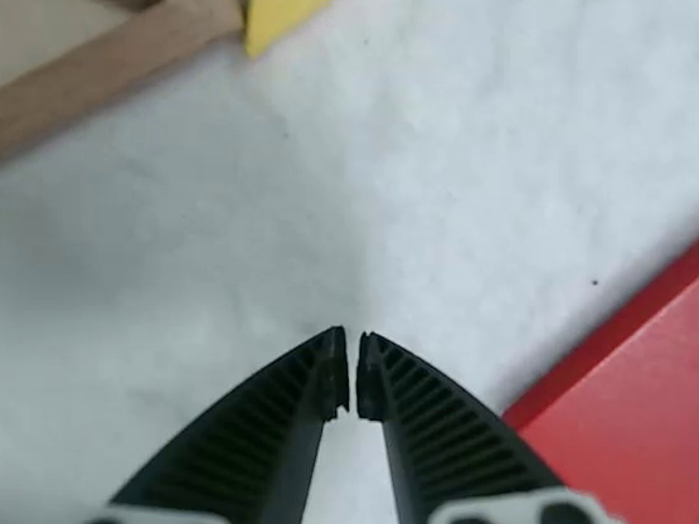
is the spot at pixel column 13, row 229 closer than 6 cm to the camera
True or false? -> false
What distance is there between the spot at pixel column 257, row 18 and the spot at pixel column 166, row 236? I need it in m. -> Estimated: 0.050 m.
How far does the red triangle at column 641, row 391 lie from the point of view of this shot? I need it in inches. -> The camera is 5.0 in from the red triangle at column 641, row 391.
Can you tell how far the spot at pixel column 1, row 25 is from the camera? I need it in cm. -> It's roughly 11.3 cm from the lens.
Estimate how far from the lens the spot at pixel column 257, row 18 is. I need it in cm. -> 10.5 cm from the camera.
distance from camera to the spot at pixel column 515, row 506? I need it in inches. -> It's roughly 2.9 in from the lens.
